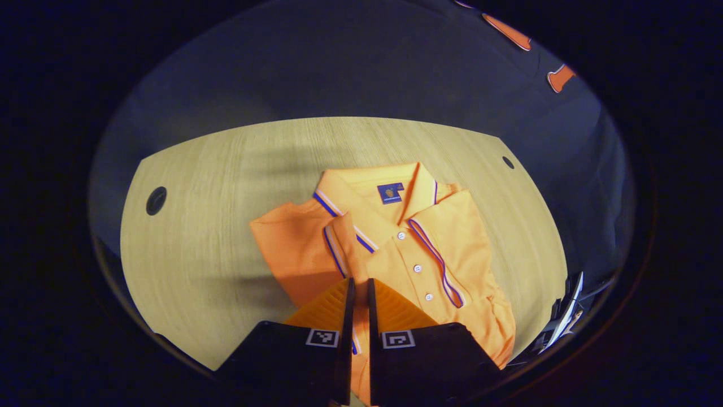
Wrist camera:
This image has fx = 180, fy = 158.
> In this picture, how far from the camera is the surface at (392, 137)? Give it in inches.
The camera is 12.3 in from the surface at (392, 137).
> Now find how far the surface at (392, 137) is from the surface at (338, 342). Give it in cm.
Straight line: 34.2 cm.
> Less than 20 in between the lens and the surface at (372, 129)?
Yes
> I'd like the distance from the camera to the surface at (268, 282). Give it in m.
It's 0.160 m away.
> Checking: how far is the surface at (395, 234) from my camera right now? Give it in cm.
About 20.9 cm.
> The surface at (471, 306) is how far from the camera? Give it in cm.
18.1 cm from the camera.
